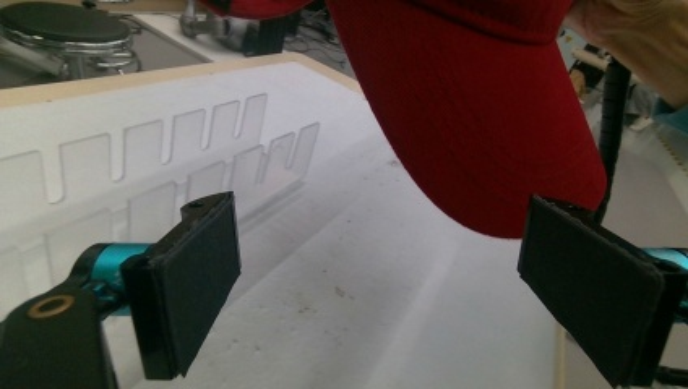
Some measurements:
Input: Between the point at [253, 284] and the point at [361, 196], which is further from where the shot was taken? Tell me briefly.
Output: the point at [361, 196]
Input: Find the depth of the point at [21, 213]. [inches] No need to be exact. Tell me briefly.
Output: Depth: 8 inches.
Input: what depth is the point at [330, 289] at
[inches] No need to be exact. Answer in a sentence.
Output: It's about 10 inches away.
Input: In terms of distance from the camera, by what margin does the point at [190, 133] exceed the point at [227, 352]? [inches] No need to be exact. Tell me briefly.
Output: Approximately 3 inches.
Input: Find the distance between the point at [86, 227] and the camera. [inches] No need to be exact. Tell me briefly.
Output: 7 inches from the camera.
